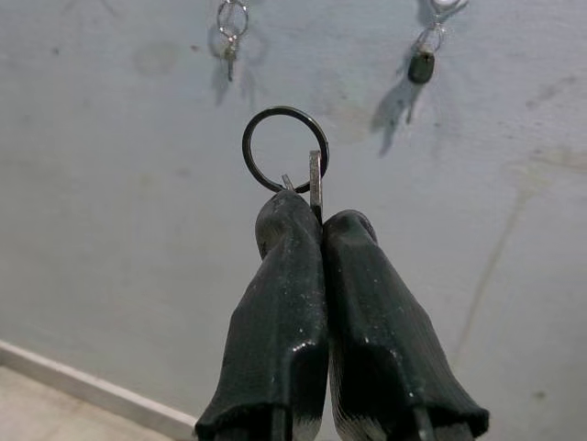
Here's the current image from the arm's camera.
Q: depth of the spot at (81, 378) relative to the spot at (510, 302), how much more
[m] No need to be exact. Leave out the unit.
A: 0.40
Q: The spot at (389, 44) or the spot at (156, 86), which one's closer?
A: spot at (389, 44)
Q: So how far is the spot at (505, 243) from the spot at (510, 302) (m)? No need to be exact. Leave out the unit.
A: 0.08
